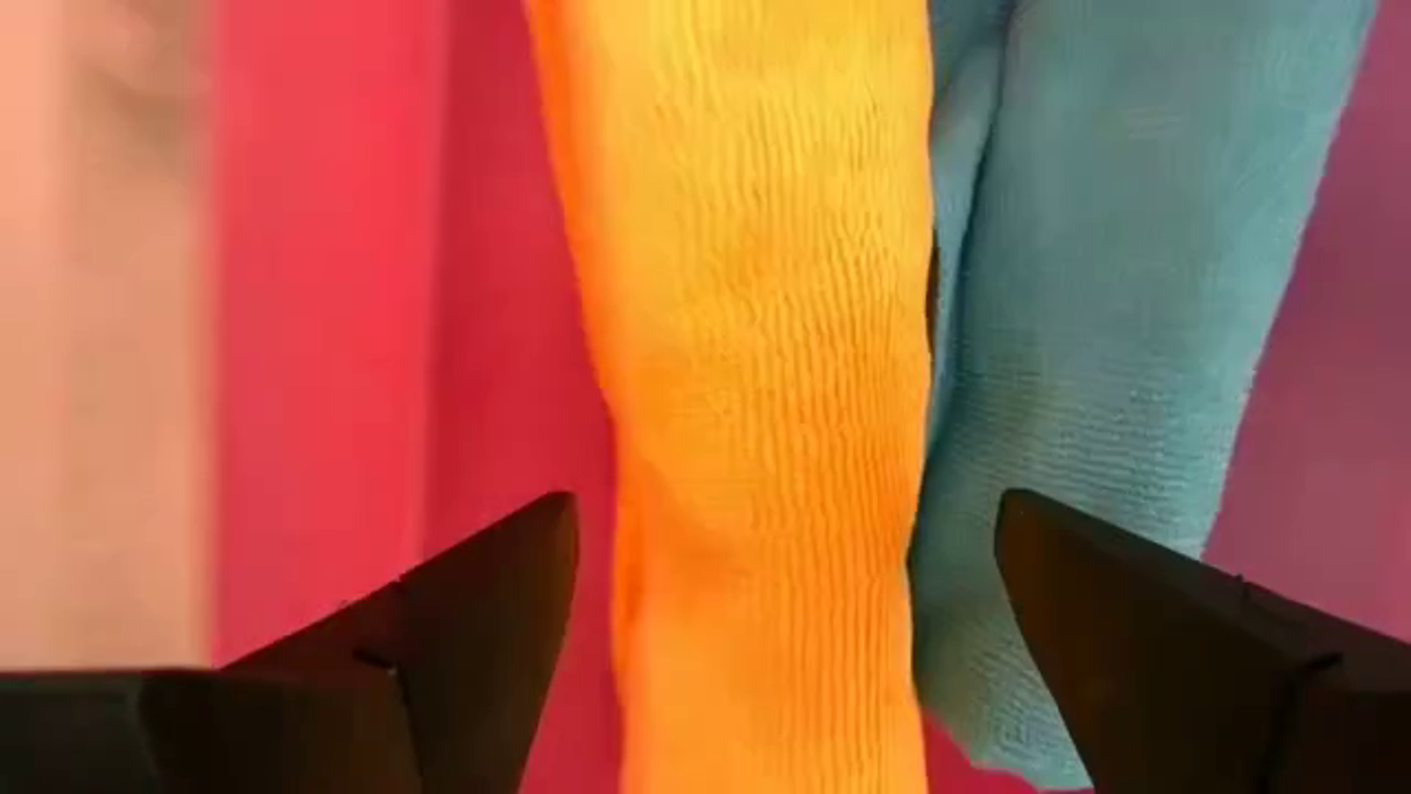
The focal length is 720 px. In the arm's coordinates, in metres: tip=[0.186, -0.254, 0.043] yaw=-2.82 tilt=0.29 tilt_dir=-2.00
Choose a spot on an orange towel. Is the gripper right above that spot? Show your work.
Orange towel: pixel (759, 398)
Spot straight below the gripper: (777, 528)
Gap right in the image ≈ -0.006 m
Gap up in the image ≈ 0.021 m
Image right, in the arm's axes = (cos(yaw), sin(yaw)) = (cos(-2.82), sin(-2.82)) = (-0.949, -0.316)
Image up, in the arm's axes = (-sin(yaw), cos(yaw)) = (0.316, -0.949)
Move = gap right × image right + gap up × image up = -0.006 × (-0.949, -0.316) + 0.021 × (0.316, -0.949) = (0.012, -0.018) m
Goal = tip + move = (0.186, -0.254) + (0.012, -0.018) = (0.198, -0.272) m
Length of the move = √(0.012² + (-0.018)²) = 0.022 m
Lined up (within 0.02 m)? 0.022 ≥ 0.02, so no
